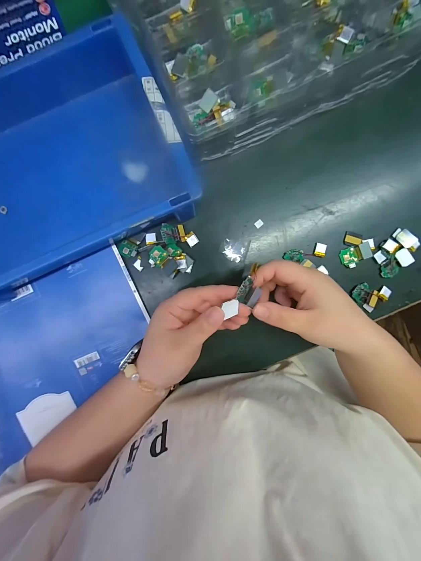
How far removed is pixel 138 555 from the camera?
143 mm

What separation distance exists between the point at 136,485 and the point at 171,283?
7.54 inches

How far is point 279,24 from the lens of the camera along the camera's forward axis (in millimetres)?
241

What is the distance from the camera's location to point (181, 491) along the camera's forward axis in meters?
0.166

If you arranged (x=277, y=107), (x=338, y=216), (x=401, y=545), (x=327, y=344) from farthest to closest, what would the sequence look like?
1. (x=338, y=216)
2. (x=277, y=107)
3. (x=327, y=344)
4. (x=401, y=545)

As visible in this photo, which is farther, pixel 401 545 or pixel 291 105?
pixel 291 105

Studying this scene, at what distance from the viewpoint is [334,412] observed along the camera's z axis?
0.226 m

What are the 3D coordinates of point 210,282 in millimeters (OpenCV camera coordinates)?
(0, 3, 324)

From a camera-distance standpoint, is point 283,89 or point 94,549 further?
point 283,89

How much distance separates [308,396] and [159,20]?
437mm

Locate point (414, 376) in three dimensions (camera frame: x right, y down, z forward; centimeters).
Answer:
(21.4, 10.0, 24.7)

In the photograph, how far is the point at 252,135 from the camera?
0.266m

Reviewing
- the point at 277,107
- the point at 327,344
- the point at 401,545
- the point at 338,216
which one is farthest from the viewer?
the point at 338,216

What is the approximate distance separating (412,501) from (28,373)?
0.413m

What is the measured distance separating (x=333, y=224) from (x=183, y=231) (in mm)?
196

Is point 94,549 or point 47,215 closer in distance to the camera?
point 94,549

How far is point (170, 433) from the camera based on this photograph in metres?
0.210

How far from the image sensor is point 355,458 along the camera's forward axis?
0.184 meters

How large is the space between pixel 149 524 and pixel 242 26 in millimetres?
443

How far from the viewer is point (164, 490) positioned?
167 millimetres

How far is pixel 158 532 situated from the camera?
0.491ft

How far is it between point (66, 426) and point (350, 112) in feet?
1.693

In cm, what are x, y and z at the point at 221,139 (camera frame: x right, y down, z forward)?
(1.1, -15.9, 25.6)
